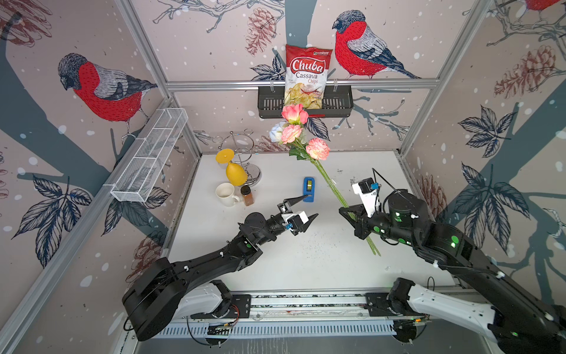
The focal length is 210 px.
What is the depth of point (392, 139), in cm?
121.7
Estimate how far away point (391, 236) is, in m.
0.501
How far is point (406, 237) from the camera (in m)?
0.477
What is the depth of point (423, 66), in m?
0.914
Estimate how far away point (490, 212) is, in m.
0.719
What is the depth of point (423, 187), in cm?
109.6
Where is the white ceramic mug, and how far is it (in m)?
(225, 191), 0.989 m
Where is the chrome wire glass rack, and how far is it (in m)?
(241, 144), 1.234 m
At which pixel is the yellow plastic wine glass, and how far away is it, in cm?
(235, 174), 92.1 cm
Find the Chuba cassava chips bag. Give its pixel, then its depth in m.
(305, 78), 0.857 m
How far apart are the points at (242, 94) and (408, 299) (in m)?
1.009
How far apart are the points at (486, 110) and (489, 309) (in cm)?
60.3
